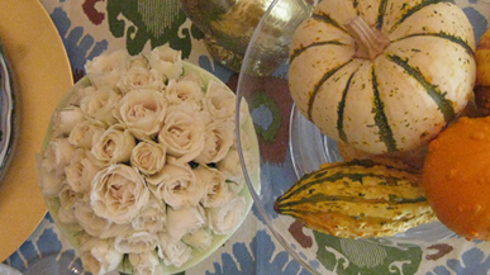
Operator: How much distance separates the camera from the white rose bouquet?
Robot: 44.0 centimeters.
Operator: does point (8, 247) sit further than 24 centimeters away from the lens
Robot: Yes.
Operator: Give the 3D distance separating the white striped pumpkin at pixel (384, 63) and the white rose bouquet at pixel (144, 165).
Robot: 19.1 centimeters.
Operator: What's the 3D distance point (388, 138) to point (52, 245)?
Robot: 35.7 centimeters.
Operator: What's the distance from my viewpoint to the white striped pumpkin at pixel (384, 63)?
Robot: 43.2 centimeters.
